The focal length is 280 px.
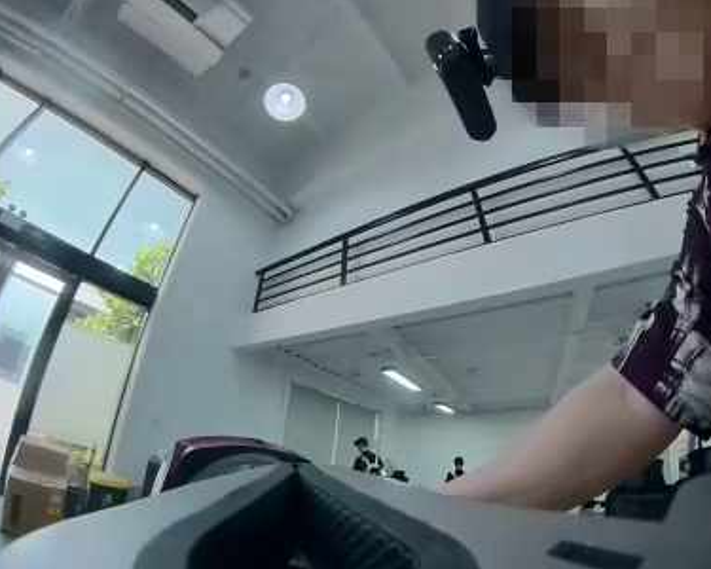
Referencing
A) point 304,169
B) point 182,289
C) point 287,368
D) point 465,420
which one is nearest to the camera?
point 182,289

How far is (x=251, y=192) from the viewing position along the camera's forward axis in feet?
14.519

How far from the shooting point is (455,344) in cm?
369.6

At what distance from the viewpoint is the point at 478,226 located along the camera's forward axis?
2.801m

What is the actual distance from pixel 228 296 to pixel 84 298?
75.70 inches

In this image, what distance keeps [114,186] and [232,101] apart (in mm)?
2290

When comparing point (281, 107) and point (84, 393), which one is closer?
point (84, 393)

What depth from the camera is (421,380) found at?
16.226 feet

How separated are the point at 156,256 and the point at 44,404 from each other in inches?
90.20

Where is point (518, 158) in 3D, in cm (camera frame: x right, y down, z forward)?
(176.8, -135.7, 294.6)

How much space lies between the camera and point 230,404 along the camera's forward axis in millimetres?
3358

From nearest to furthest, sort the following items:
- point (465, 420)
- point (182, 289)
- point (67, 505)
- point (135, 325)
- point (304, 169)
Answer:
point (67, 505), point (135, 325), point (182, 289), point (304, 169), point (465, 420)

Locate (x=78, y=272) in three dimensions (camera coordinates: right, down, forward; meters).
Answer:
(-2.996, -0.246, 2.275)

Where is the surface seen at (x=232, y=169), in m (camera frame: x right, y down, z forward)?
(-1.799, -1.811, 4.034)

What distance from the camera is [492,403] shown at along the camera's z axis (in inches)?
236.74

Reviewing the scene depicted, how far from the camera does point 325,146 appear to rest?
15.922ft

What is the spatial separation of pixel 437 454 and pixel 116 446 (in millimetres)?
6634

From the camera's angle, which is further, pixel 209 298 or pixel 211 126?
pixel 211 126

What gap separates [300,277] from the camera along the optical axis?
381.6cm

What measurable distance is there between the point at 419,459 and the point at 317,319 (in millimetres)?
5477

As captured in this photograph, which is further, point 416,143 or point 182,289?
point 416,143

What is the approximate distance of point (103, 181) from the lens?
281.5cm

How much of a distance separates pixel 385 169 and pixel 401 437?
6210 mm
